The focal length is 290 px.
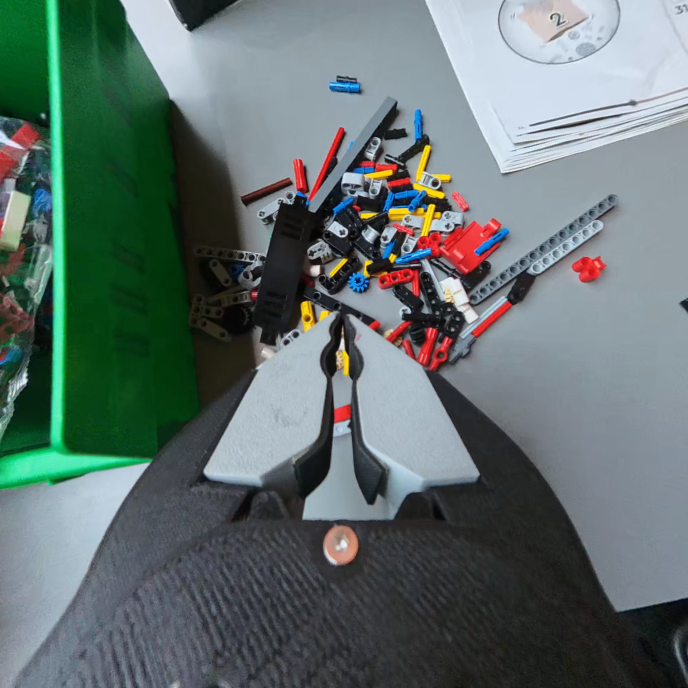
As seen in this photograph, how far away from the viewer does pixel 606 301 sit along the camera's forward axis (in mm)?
187

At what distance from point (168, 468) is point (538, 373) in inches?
7.96

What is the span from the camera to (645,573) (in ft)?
0.532

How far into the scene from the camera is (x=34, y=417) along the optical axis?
199mm

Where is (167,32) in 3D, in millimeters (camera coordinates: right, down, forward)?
(-153, -271, 251)

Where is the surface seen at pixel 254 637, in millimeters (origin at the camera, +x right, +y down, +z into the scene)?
(-12, 41, 40)

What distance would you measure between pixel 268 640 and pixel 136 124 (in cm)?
25.3

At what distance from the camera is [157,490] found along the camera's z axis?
0.202 feet

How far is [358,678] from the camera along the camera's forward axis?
0.122ft

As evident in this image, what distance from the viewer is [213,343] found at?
0.674 ft

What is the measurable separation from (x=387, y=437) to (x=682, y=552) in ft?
0.724

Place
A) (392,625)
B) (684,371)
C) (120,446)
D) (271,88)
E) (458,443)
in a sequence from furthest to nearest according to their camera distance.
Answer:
(271,88) > (684,371) > (120,446) > (458,443) > (392,625)

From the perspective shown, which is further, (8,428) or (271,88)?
(271,88)

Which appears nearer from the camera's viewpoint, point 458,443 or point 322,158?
point 458,443

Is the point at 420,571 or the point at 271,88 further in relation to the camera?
the point at 271,88

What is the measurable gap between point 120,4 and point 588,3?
33.0 cm

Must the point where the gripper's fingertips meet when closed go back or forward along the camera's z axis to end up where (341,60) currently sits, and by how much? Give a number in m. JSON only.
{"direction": "forward", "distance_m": 0.080}

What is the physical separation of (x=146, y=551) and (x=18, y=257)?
0.233 m

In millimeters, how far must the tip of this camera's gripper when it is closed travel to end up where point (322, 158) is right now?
145

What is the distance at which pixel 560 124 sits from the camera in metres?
0.199

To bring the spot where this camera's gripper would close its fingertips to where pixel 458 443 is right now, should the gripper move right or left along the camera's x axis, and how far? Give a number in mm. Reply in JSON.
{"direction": "right", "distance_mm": 29}

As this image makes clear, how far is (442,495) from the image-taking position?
6.1cm

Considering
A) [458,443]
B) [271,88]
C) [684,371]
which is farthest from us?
[271,88]

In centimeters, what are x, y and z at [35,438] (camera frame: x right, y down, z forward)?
(-21.0, 6.4, 19.7)

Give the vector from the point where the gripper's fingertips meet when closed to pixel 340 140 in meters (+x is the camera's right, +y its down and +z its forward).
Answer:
(-0.002, -0.141, 0.069)

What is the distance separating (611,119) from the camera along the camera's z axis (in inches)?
7.91

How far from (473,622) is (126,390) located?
0.484 ft
